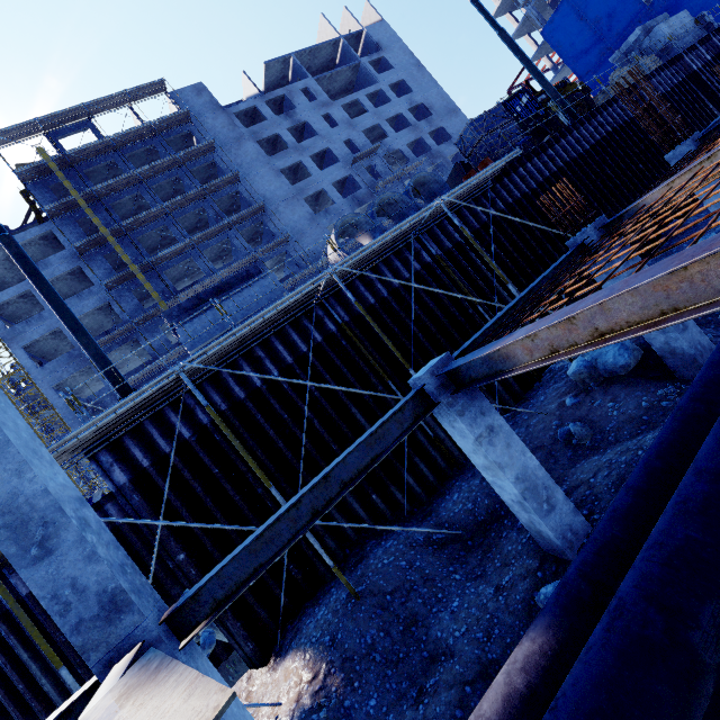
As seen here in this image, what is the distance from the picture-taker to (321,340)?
9.82 m

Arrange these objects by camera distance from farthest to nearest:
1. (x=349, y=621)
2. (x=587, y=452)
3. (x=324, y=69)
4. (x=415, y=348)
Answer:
(x=324, y=69)
(x=415, y=348)
(x=587, y=452)
(x=349, y=621)

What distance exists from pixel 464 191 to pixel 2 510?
497 inches

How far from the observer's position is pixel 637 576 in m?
2.99

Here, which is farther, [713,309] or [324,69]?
[324,69]

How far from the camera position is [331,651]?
6.46 m

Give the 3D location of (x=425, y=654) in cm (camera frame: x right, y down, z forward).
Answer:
(107, 477, 584)

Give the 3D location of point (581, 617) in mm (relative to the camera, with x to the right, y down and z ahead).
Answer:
(2366, 2752, 3854)

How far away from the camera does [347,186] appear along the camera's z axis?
43.4m

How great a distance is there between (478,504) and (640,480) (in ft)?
12.1

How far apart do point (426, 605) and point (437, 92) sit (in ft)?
191

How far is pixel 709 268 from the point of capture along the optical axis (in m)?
2.33

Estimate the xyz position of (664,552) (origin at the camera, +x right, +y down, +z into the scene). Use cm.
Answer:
(253, 161, 300)

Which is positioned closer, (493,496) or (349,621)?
(349,621)

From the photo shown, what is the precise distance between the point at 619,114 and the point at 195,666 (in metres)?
23.5

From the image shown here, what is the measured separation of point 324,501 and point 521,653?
2725 mm

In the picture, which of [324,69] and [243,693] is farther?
[324,69]

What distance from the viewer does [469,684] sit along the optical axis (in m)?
5.07

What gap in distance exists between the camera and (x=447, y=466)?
9.90 m

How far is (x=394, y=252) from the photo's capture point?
1134cm

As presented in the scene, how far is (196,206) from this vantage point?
1378 inches

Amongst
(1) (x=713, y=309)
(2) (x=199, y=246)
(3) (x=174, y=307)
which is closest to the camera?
(1) (x=713, y=309)

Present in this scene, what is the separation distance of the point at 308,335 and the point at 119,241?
31746mm
